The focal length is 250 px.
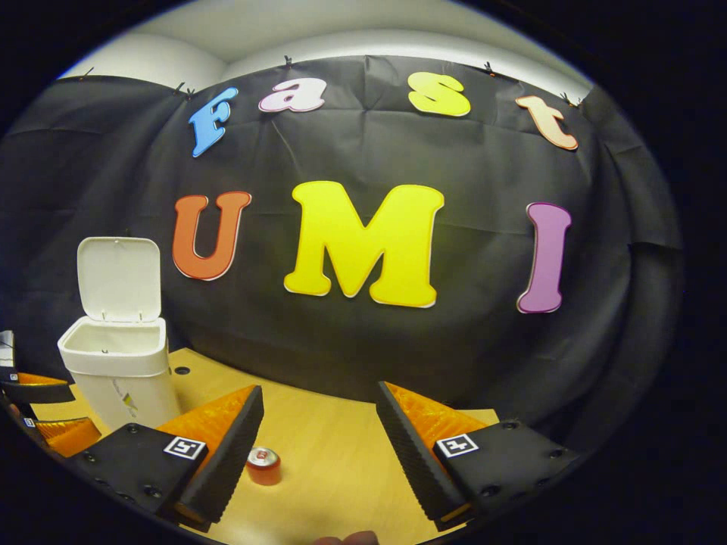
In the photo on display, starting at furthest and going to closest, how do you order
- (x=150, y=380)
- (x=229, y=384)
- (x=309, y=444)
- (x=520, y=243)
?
(x=229, y=384)
(x=520, y=243)
(x=309, y=444)
(x=150, y=380)

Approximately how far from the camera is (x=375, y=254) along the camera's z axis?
21.26 inches

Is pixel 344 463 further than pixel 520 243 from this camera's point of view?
No

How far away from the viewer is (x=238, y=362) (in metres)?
0.64

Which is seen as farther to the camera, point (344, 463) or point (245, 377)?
point (245, 377)

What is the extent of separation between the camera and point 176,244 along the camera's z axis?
0.63 metres

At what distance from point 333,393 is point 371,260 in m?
0.45

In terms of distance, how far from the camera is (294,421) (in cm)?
48.0

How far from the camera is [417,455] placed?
7.0 centimetres

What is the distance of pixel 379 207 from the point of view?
21.32 inches

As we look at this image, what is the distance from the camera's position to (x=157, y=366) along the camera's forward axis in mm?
236

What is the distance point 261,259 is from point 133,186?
0.86 m

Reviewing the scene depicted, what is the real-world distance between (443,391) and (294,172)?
787 mm

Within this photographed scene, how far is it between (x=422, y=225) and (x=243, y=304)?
51.6 centimetres

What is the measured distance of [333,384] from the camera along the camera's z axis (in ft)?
2.00

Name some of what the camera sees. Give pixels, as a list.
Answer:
- can (263, 465)
- bin (118, 371)

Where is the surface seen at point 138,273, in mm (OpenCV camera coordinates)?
(-466, -3, 346)

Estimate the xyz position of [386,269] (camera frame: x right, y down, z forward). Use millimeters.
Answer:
(52, -9, 539)
